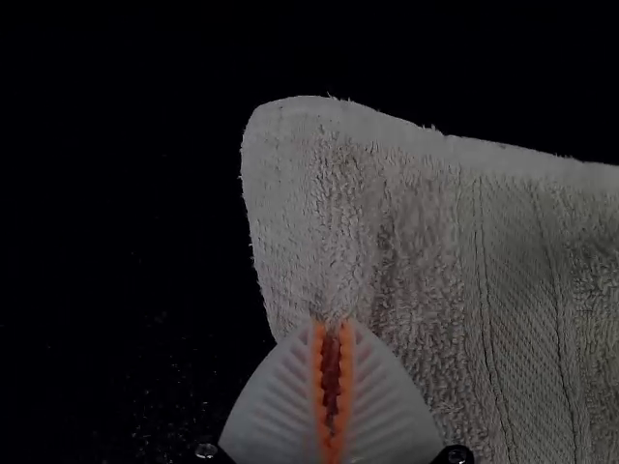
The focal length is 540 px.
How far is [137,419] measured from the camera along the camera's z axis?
5.27 inches
